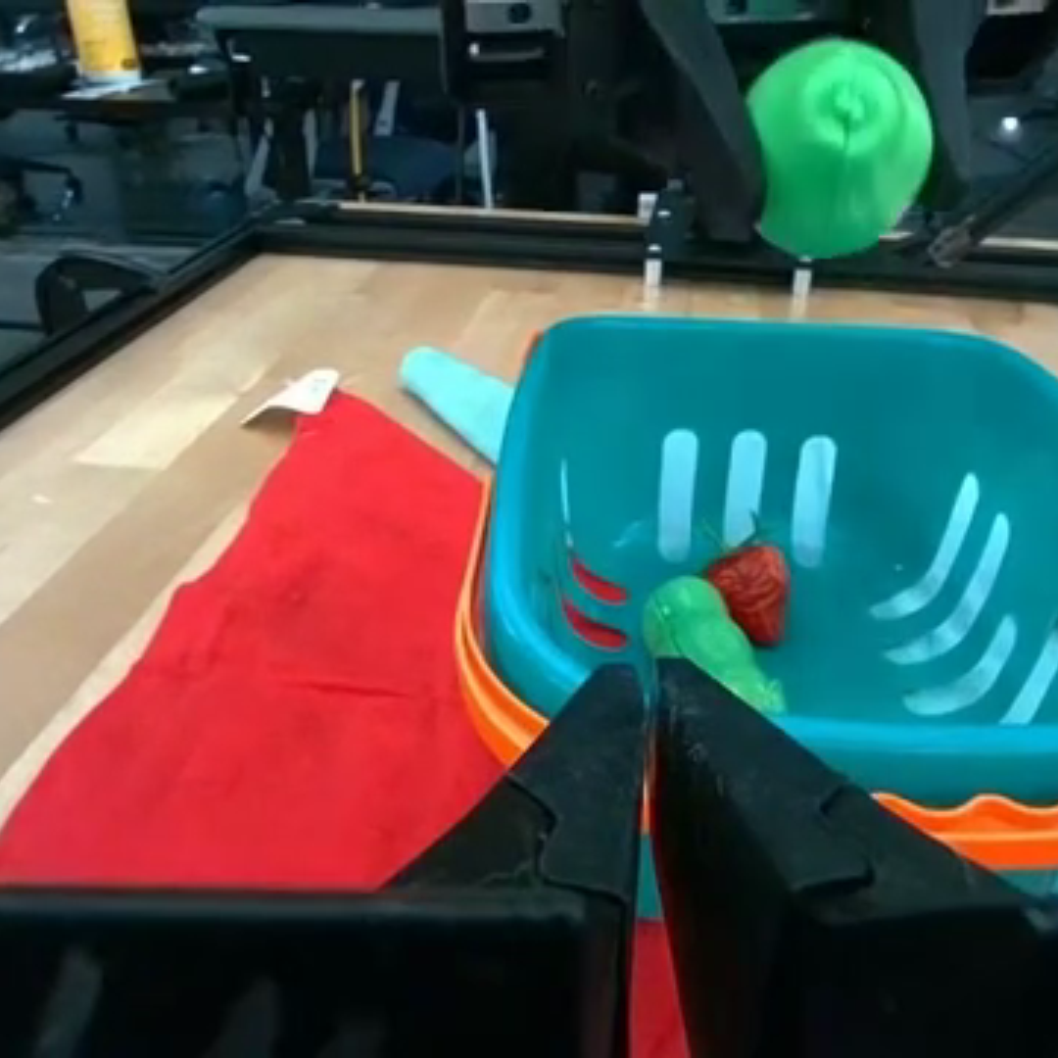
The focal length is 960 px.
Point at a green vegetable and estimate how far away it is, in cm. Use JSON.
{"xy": [689, 630], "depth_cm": 28.9}
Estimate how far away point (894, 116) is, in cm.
20.5
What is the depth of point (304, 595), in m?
0.34
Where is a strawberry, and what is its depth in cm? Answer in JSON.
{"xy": [747, 571], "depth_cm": 32.9}
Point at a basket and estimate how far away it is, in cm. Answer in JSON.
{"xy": [1003, 662], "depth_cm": 28.8}
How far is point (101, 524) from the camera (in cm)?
38.7
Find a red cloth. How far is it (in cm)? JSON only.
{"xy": [277, 759], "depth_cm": 27.7}
